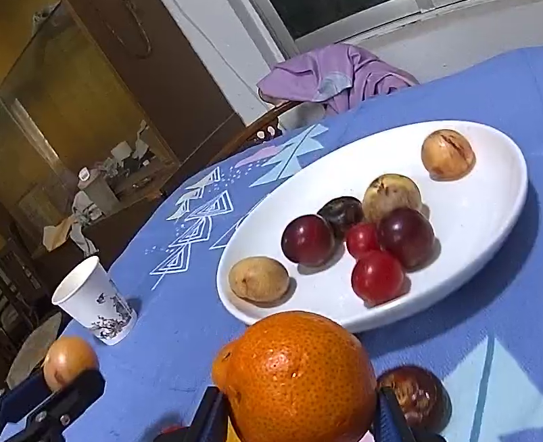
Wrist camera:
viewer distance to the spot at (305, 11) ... 144 centimetres
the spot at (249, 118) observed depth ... 162 centimetres
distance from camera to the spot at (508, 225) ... 21 centimetres
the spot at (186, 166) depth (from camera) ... 131 centimetres
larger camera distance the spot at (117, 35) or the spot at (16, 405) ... the spot at (117, 35)
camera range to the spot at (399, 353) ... 22 centimetres
